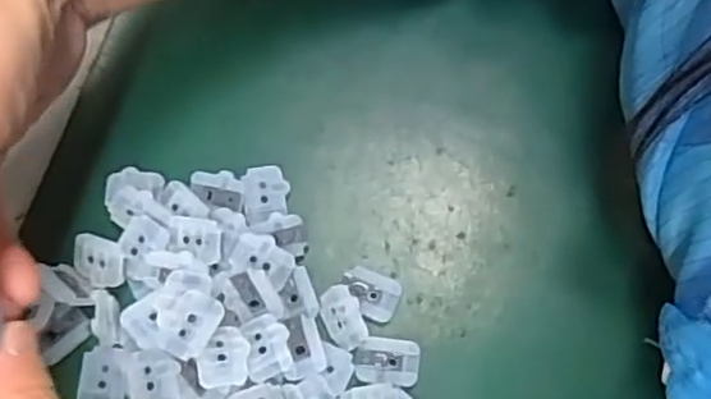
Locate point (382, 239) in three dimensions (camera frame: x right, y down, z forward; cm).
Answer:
(1.0, 1.5, 27.8)

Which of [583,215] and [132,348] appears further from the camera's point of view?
[583,215]

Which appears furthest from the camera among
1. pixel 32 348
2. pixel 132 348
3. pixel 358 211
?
pixel 358 211

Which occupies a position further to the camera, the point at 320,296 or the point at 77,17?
the point at 320,296

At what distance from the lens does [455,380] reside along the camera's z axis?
26.6 centimetres

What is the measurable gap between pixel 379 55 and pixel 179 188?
9.5cm

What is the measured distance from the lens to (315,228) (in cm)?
27.7

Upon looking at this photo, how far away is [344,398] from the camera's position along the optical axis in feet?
0.84

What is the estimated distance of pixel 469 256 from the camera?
27.6 centimetres

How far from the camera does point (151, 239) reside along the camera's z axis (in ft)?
0.87

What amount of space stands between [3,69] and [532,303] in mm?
187

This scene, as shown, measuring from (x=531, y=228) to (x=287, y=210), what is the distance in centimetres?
9.1

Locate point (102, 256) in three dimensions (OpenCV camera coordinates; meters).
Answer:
(-0.089, 0.020, 0.265)

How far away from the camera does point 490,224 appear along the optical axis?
280 mm

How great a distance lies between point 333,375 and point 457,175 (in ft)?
0.28

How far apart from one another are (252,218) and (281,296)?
0.099ft

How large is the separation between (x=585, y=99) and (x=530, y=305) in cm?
8.7

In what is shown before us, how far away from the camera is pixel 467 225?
279mm

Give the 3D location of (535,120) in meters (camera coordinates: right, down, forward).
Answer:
(0.071, -0.031, 0.297)

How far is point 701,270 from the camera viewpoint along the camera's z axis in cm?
22.0

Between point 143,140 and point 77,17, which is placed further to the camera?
point 143,140

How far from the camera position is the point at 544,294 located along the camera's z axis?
273 mm

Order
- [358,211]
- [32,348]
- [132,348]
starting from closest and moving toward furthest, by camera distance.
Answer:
[32,348], [132,348], [358,211]
